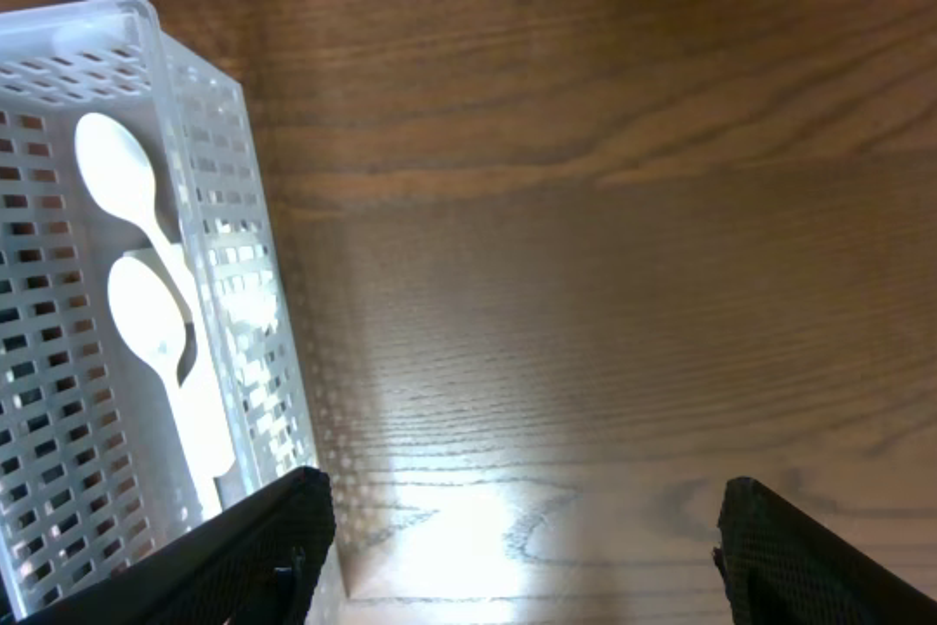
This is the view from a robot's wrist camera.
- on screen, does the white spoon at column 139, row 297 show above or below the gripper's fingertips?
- Above.
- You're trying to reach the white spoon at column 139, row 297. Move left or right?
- Left.
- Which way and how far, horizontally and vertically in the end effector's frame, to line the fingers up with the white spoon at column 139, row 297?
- 210 mm left / 49 mm down.
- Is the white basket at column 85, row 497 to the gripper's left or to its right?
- Left.
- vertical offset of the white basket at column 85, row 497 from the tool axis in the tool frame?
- 141 mm down.
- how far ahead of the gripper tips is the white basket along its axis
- 153 mm.
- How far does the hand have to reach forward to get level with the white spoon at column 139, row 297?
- 206 mm.
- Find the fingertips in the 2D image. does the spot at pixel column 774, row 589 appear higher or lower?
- Lower.
